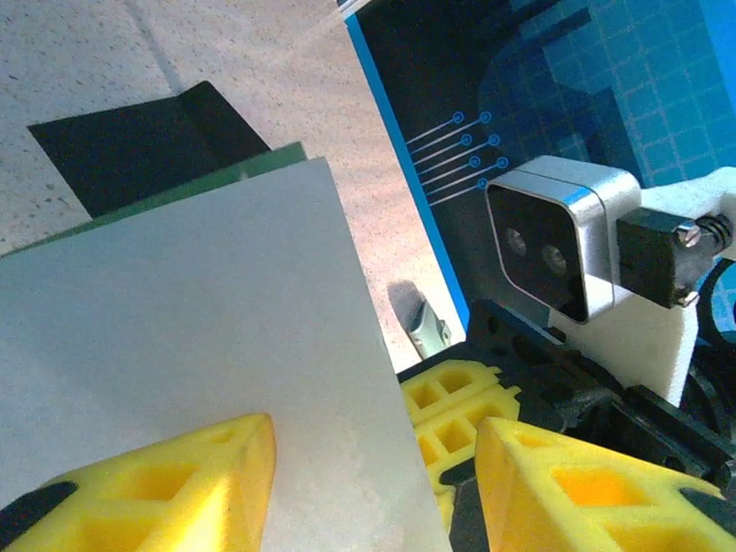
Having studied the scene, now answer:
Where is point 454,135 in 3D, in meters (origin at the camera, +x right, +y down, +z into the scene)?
(0.139, -0.224, 0.713)

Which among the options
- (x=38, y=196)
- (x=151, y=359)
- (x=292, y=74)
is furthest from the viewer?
(x=292, y=74)

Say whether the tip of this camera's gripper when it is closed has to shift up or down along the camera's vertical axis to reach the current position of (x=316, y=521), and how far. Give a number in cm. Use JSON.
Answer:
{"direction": "down", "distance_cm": 1.9}

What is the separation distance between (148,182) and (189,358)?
0.28 m

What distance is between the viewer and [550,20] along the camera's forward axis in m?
0.61

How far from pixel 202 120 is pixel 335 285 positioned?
13.21 inches

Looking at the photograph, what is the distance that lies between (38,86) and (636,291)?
345 mm

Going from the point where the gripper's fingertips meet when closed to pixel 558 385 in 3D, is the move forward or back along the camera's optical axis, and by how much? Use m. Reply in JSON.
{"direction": "forward", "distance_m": 0.044}

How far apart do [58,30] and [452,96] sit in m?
0.54

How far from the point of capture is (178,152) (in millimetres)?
352

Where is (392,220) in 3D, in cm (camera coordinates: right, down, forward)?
(3.4, -7.6, 61.8)

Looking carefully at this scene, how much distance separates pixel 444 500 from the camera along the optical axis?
115mm

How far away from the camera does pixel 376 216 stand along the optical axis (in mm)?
583

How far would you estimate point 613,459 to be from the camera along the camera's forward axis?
7.1 cm

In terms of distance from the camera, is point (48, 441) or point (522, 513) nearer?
point (522, 513)

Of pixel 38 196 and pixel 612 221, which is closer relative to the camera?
pixel 612 221

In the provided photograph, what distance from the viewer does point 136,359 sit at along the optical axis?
3.49 inches

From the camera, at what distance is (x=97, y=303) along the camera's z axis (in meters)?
0.09

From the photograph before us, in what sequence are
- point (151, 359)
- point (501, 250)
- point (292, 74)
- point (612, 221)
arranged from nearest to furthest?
point (151, 359)
point (612, 221)
point (501, 250)
point (292, 74)

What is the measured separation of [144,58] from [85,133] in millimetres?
97

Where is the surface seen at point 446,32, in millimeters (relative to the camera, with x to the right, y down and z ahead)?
(121, -372, 681)

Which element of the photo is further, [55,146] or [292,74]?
[292,74]

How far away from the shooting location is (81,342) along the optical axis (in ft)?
0.29

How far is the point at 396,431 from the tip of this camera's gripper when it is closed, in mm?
7

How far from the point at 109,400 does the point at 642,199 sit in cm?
13.6

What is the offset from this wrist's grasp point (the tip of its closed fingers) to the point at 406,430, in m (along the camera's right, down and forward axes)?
(0.007, 0.000, 0.006)

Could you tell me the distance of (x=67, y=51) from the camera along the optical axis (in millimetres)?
301
